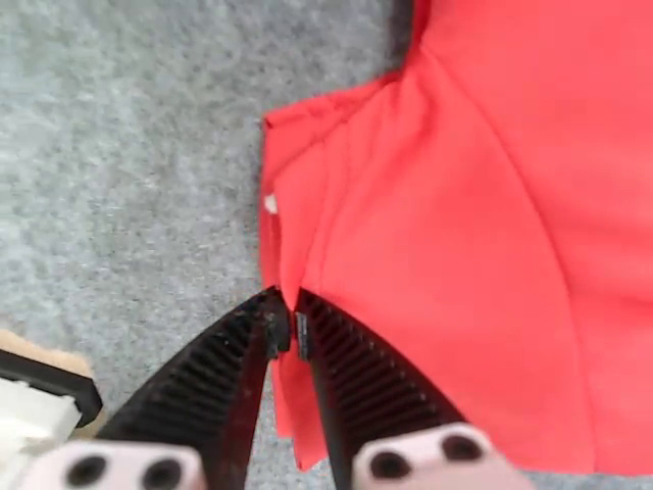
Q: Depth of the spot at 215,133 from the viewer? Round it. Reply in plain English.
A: Depth: 12 centimeters.
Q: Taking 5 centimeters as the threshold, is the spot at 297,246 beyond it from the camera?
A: yes
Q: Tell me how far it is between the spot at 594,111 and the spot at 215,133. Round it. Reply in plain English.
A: I get 9 centimeters.
